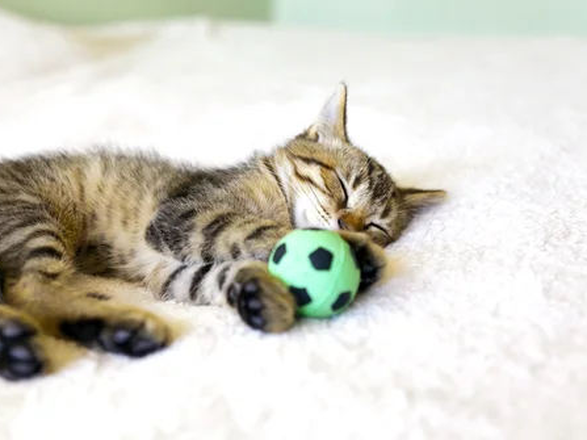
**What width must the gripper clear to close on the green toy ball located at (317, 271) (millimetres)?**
I'd say 41 millimetres.

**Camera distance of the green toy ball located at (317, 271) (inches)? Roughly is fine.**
I'd estimate 19 inches.

